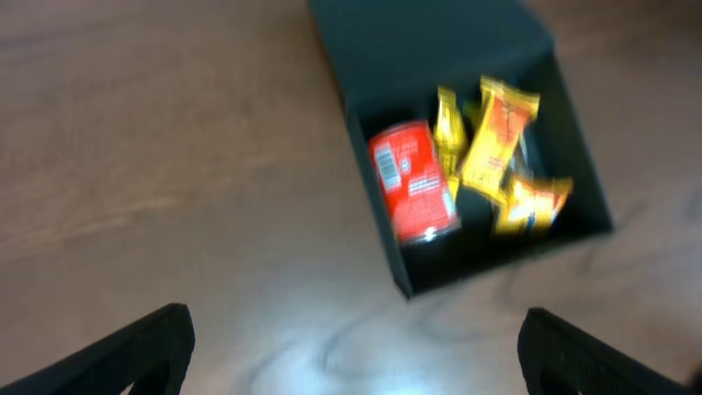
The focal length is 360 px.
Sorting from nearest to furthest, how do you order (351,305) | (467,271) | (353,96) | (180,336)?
(180,336) → (353,96) → (467,271) → (351,305)

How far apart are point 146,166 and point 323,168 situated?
192 millimetres

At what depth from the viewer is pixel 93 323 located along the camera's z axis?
0.373 m

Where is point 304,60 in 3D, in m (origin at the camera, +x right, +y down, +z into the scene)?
(-0.055, -0.152, 0.395)

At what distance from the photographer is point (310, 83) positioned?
1.292 ft

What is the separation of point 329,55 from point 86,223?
0.313 metres

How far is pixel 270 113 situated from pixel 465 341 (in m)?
0.327

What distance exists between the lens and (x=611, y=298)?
1.281 feet

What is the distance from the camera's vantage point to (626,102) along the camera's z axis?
403mm

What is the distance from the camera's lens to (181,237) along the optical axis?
38.1 centimetres

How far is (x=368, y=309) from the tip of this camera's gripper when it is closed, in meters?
0.301

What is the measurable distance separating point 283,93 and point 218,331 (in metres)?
0.266

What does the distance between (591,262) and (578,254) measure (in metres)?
0.018

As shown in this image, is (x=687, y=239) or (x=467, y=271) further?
(x=687, y=239)

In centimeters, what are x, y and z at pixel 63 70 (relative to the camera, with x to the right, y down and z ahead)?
(-32.0, -14.0, 38.7)

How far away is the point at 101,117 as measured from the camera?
15.18 inches

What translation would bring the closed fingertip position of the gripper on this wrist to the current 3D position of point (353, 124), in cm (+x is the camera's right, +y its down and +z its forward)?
(0.1, -9.8, 22.0)

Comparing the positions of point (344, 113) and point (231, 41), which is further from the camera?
point (231, 41)

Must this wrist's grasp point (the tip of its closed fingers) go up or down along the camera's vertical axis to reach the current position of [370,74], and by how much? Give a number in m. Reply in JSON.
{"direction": "up", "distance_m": 0.142}

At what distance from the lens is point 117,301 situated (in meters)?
0.375

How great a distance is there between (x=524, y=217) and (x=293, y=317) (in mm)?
259

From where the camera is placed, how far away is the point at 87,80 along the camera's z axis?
15.25 inches

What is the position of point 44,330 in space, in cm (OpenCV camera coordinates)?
(-32.6, 14.0, 37.1)

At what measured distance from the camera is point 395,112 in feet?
1.238

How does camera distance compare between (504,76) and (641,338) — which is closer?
(504,76)

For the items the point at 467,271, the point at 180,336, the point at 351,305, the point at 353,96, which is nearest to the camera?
the point at 180,336

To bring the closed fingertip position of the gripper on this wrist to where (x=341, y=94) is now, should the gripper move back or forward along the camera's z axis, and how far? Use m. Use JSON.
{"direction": "forward", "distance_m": 0.224}
